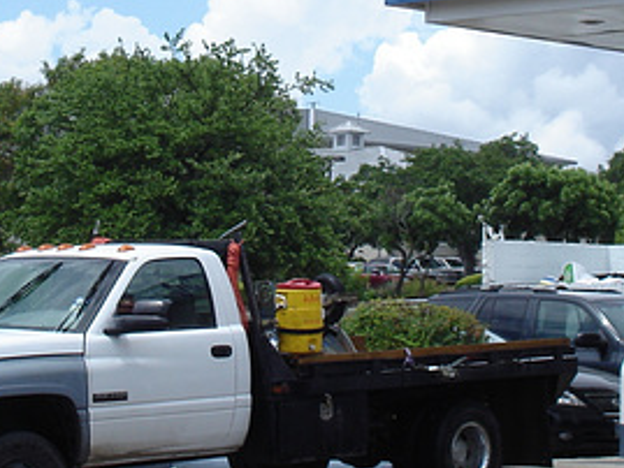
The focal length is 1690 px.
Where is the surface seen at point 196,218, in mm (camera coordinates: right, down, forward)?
(-2127, -276, 30871)

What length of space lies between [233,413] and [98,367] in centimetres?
125

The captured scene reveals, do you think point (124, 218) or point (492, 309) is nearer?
point (492, 309)

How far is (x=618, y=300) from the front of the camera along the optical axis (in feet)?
62.9

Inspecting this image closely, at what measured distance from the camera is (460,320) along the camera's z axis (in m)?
15.0

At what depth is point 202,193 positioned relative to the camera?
3103cm

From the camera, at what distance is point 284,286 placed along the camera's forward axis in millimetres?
12518

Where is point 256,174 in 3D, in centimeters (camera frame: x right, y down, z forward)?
(-103, -109, 3107)

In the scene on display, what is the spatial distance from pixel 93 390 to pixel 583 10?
629 centimetres

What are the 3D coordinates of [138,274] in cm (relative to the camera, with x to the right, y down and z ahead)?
(-121, 28, 1174)

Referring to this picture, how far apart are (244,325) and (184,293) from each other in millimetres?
567

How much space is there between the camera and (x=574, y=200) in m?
79.9

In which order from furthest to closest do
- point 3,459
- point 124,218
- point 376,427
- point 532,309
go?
point 124,218, point 532,309, point 376,427, point 3,459

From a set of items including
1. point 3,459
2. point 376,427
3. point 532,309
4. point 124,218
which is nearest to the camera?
point 3,459

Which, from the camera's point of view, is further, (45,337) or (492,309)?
(492,309)

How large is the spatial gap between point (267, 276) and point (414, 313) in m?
17.5

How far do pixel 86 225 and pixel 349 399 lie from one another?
19.6 metres

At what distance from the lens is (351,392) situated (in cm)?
1262

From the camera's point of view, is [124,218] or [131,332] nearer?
[131,332]

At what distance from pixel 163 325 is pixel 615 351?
26.3 ft

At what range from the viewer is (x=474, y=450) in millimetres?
13550

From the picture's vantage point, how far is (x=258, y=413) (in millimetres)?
12145

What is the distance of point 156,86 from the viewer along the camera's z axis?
1273 inches
